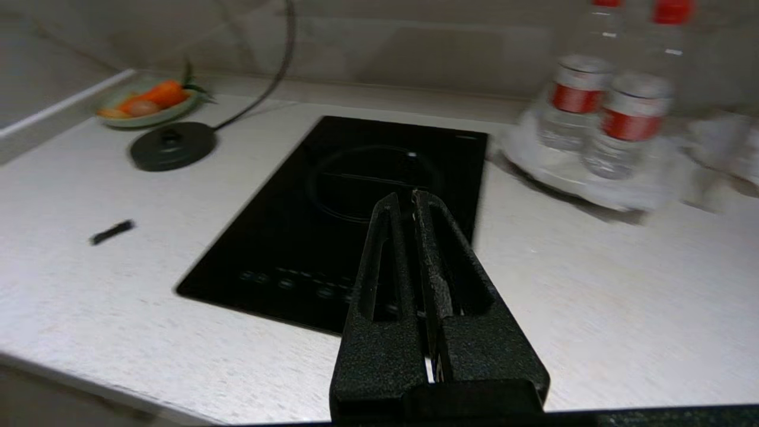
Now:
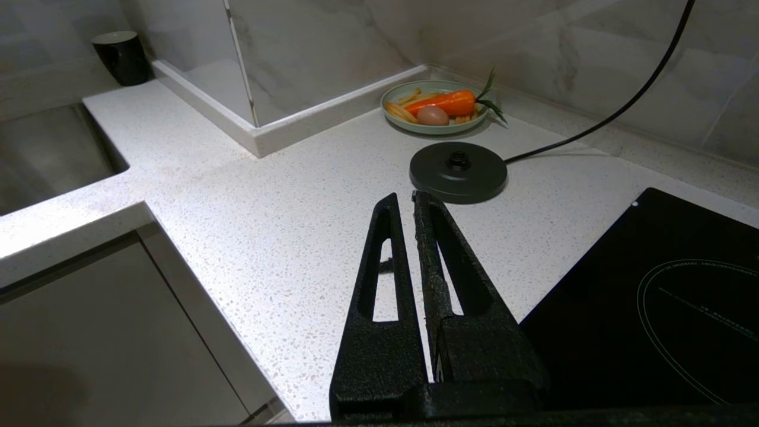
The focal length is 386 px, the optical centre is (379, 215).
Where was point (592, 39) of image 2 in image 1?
[458, 30]
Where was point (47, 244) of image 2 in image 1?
out of view
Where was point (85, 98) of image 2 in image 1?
out of view
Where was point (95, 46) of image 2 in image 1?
out of view
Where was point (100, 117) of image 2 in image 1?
out of view
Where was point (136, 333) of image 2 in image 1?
hidden
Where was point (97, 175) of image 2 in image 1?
out of view
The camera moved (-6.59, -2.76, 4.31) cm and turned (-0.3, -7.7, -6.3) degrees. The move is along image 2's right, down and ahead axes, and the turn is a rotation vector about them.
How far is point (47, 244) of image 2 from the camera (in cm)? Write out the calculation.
Same point in image 1: out of view, so can't triangulate
Estimated depth ≈ 48.6 cm
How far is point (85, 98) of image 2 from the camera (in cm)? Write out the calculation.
Same point in image 1: out of view, so can't triangulate
Estimated depth ≈ 80.8 cm
